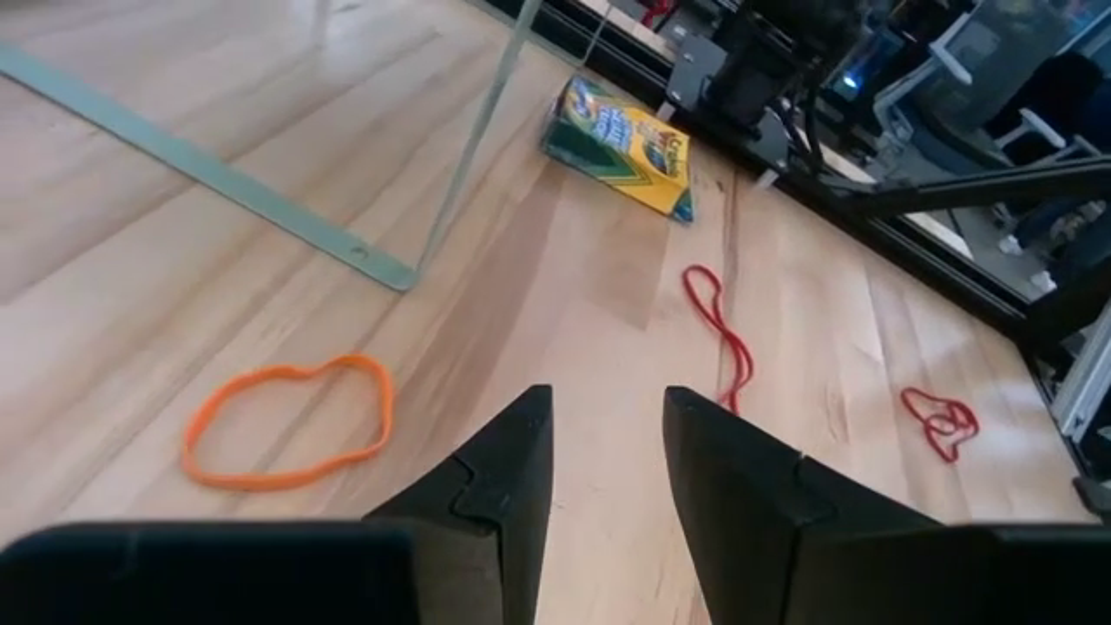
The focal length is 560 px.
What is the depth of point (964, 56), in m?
2.722
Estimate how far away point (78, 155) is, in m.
0.214
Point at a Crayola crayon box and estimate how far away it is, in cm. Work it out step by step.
Location: (603, 138)
Endpoints: (552, 108), (688, 178)
Apparent size = √((688 - 552)² + (178 - 108)²) = 153 px
True size ≈ 10.3 cm
Distance = focal length · true size / apparent size = 560 · 10.3 / 153 = 37.7 cm
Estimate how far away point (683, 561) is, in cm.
22.4
